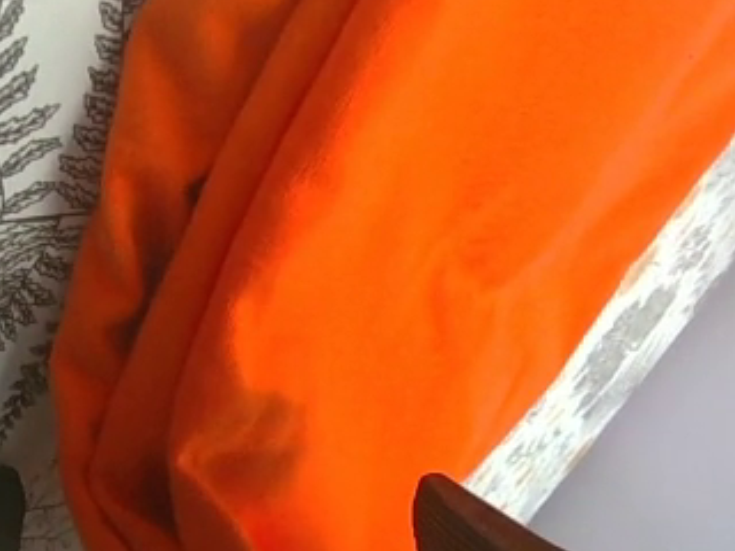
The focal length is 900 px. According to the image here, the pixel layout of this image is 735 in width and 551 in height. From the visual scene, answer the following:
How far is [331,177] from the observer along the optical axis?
113 mm

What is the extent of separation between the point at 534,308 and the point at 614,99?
0.07m

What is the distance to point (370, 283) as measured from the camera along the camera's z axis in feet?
0.51

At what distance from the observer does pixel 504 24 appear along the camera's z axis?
5.82 inches

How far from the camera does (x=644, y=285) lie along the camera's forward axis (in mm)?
517

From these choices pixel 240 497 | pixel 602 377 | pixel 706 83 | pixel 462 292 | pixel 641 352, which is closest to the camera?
pixel 240 497

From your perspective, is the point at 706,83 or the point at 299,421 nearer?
the point at 299,421

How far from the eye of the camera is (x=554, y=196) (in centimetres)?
19.5

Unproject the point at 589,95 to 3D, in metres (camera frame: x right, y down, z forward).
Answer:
(0.040, -0.033, 0.180)

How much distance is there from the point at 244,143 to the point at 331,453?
7.3 cm

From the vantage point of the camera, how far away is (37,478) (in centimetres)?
14.9

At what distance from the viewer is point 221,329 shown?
0.384 ft

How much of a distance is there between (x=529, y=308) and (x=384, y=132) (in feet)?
0.42

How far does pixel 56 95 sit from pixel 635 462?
0.77 m

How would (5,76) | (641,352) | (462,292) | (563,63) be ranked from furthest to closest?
(641,352), (462,292), (563,63), (5,76)

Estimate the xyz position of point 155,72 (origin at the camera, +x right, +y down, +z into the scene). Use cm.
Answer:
(-2.6, -2.4, 10.9)

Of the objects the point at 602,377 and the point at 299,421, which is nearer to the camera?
the point at 299,421

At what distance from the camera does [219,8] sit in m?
0.11

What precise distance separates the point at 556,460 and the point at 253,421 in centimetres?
57.2

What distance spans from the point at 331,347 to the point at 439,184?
34mm

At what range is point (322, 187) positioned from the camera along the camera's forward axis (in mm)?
113

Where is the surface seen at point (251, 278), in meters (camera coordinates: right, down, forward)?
(-0.015, 0.000, 0.115)

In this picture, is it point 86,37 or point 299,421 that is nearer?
point 86,37
